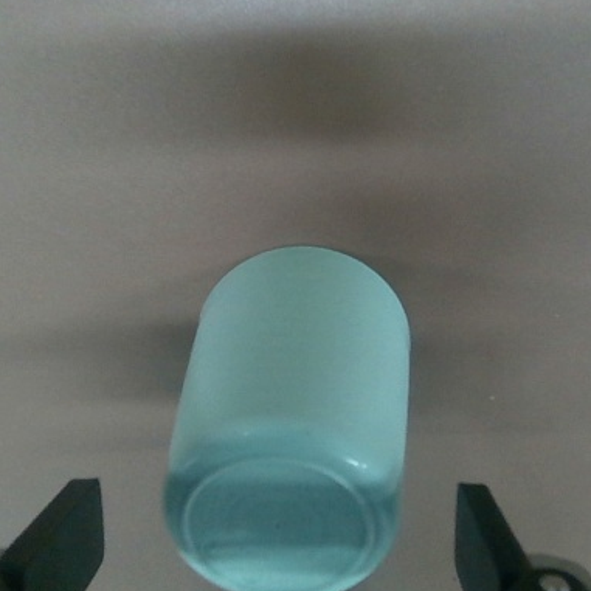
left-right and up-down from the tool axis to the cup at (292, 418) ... right: 0 centimetres, up: 3 centimetres
